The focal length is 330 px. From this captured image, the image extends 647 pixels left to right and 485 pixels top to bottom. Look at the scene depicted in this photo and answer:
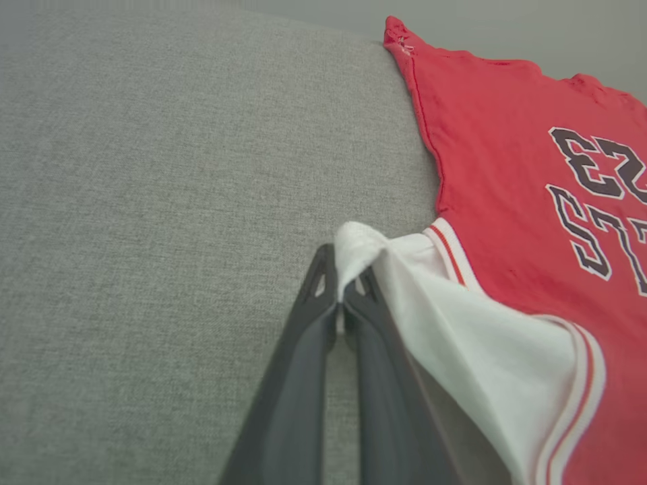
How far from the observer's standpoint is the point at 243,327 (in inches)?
5.52

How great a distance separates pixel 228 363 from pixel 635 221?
0.28m

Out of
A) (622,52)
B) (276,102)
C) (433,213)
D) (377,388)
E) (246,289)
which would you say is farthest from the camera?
(622,52)

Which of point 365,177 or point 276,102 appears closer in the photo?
point 365,177

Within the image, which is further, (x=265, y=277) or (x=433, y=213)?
(x=433, y=213)

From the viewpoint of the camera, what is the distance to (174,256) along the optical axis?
0.15 m

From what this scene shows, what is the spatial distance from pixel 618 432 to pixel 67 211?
10.59 inches

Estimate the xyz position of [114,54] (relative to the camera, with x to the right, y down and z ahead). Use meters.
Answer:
(-0.152, -0.137, 0.230)

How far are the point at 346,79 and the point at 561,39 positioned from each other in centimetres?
53.5

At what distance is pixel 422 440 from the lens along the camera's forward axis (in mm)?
54

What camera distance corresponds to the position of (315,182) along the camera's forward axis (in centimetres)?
18.8

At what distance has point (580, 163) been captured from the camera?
0.818 ft

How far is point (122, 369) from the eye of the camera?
125mm

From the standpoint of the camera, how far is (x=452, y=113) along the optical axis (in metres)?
0.24

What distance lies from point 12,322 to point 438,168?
0.728 ft

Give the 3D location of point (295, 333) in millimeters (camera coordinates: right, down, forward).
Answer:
(-6, 19, 71)

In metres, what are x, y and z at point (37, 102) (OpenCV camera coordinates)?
(-0.173, -0.085, 0.190)

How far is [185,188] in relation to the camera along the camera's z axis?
0.17 m

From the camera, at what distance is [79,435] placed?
11.3cm

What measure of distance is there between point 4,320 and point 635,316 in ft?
0.99

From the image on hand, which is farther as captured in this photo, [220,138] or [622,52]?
[622,52]

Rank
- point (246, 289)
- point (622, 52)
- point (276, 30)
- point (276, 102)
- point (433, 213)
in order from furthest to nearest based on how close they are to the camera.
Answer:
1. point (622, 52)
2. point (276, 30)
3. point (276, 102)
4. point (433, 213)
5. point (246, 289)

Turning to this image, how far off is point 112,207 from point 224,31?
0.21 metres
